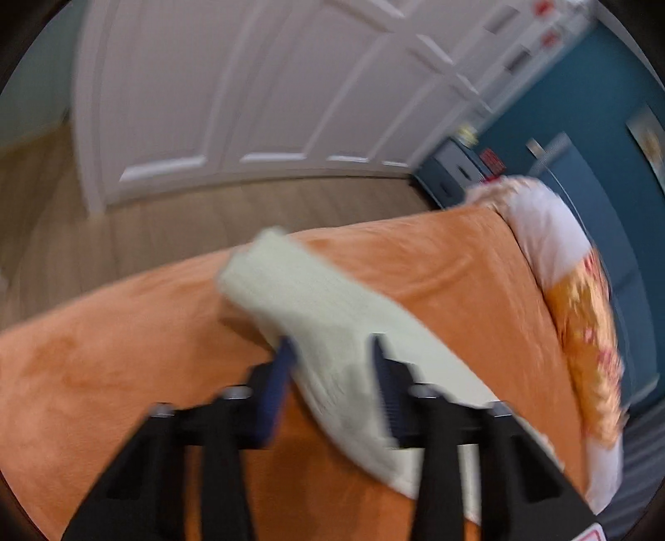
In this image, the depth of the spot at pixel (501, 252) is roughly 19.9 inches.
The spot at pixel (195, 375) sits 4.8 inches from the camera.
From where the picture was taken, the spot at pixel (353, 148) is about 41.4 inches away.
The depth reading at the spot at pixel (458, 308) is 11.0 inches.
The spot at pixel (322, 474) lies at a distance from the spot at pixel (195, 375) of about 3.7 inches.
